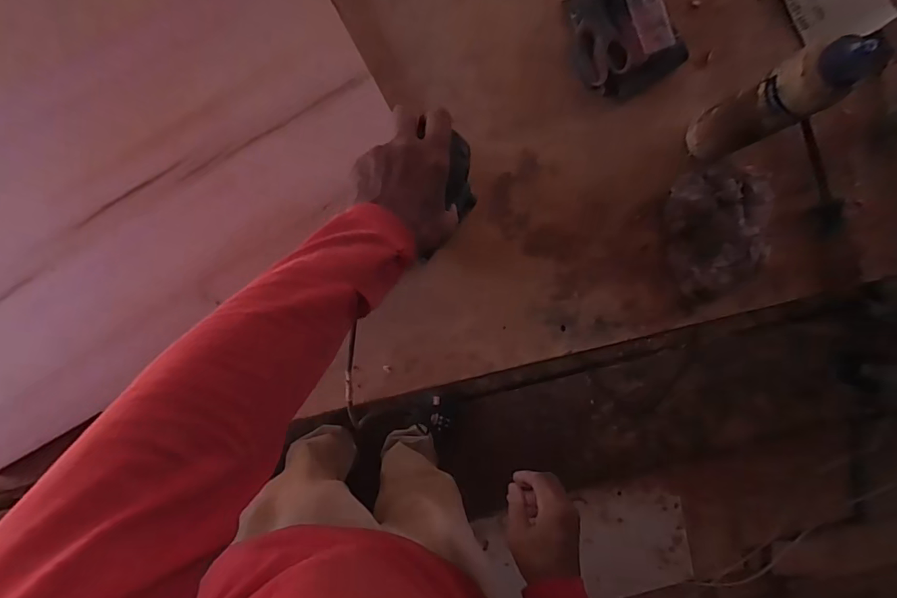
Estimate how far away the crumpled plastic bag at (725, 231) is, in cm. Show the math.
Endpoints: (716, 164), (716, 297)
True size ≈ 17.0 cm
Size in pixels = 297 - 164 = 133 px
Focal length ≈ 490 px
Depth = focal length · true size / size in pixels = 490 · 17.0 / 133 = 62.6 cm
